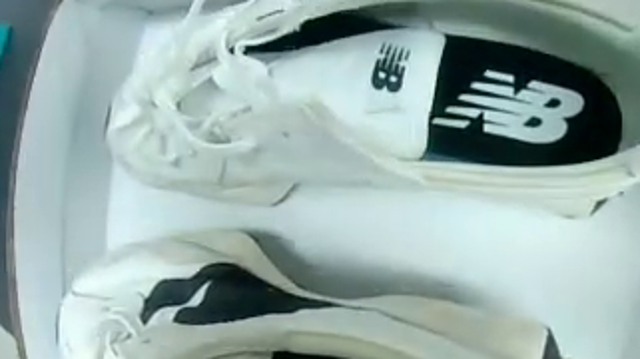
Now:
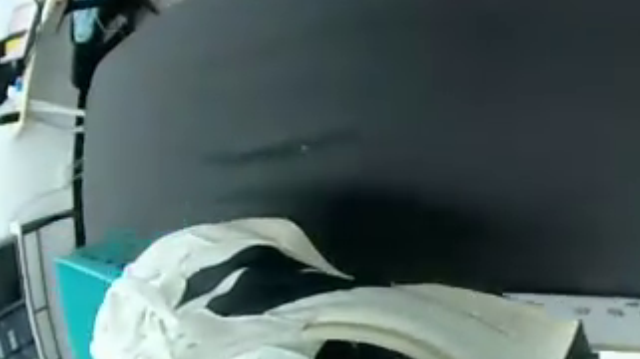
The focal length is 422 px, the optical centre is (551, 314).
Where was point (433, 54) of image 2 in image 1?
out of view
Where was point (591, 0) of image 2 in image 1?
out of view
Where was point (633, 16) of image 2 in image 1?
out of view
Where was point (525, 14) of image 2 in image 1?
out of view
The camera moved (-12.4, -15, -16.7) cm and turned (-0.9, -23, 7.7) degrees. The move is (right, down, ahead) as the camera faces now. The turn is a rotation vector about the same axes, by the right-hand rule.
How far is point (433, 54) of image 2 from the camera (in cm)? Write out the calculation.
In image 1: out of view, so can't triangulate
Depth by eye ≈ 31.4 cm
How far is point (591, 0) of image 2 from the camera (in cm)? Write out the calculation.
In image 1: out of view, so can't triangulate
Depth by eye ≈ 28.2 cm
